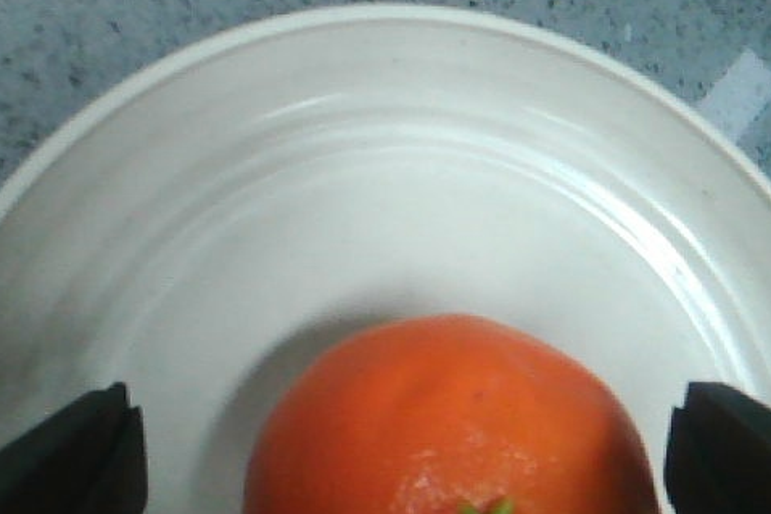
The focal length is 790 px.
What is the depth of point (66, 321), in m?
0.151
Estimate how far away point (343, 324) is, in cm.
16.9
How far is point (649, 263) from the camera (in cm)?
18.9
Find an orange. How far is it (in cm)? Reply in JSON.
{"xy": [456, 508], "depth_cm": 10.8}
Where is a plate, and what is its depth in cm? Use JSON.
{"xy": [374, 176], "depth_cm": 17.5}
